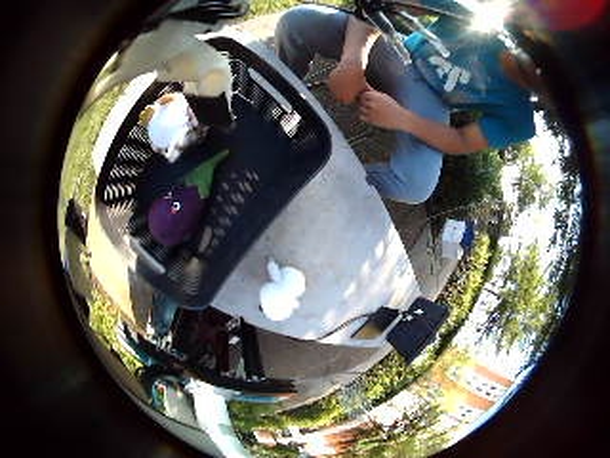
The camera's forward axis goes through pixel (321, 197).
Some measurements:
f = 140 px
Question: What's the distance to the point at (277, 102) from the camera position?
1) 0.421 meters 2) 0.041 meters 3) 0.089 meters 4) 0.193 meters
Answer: 4) 0.193 meters

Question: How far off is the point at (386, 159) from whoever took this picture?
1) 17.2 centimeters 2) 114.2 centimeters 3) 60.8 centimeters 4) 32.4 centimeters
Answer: 2) 114.2 centimeters

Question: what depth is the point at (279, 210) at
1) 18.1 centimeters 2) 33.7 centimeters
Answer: 1) 18.1 centimeters

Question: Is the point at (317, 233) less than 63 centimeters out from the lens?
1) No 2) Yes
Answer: 2) Yes

